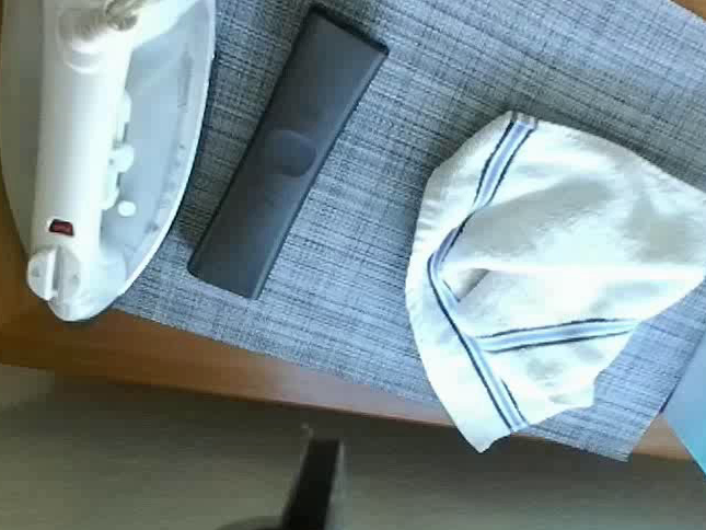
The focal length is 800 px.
I'm curious how wide the white towel at pixel (563,230) is. (in metres) Answer: approximately 0.22 meters
Which sits closer to the camera, the white iron or the white towel at pixel (563,230), in this frame? Answer: the white iron
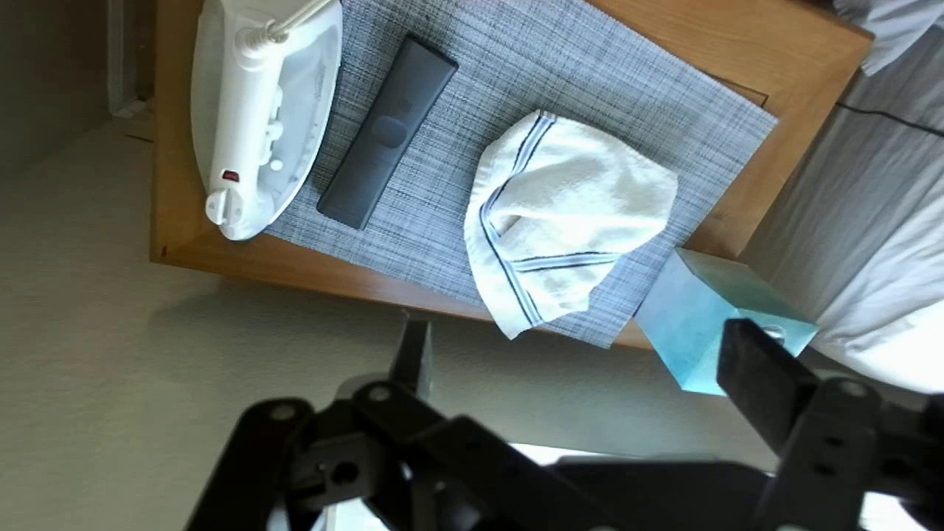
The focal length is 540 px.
Which sits closer to the camera, the blue box or the dark grey remote-like bar, in this frame? Answer: the dark grey remote-like bar
